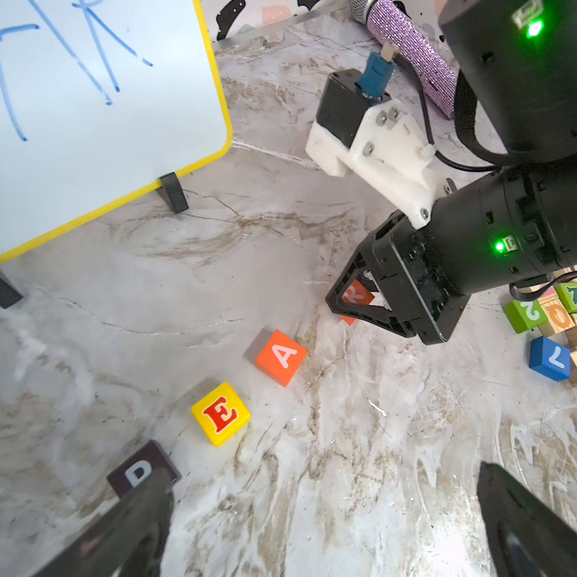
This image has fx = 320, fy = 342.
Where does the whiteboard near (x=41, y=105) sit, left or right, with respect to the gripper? left
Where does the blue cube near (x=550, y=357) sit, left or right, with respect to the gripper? right
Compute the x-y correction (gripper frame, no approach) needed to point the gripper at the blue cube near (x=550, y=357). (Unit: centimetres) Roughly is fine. right: 21 cm; down: 9 cm
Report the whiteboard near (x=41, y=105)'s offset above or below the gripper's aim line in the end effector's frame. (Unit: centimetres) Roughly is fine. up: 10 cm
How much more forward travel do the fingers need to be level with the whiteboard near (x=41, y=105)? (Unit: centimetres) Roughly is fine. 17 cm
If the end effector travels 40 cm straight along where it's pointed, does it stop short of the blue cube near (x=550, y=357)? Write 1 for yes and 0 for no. 0
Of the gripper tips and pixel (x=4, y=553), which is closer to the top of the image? the gripper tips
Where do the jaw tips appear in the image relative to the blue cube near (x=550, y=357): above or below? below
